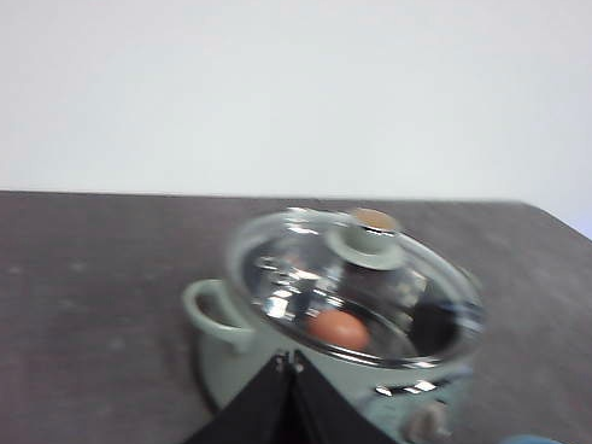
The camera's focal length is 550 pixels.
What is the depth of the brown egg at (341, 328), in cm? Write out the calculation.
Physical span ≈ 5.9 cm
Edge pixels: (309, 320), (368, 336)
Span in pixels = √((368 - 309)² + (336 - 320)²) = 61 px
Depth = focal length · physical span / span in pixels = 550 · 5.9 / 61 = 53.2 cm
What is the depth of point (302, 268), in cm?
55.1
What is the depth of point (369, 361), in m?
0.394
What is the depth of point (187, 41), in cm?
76.0
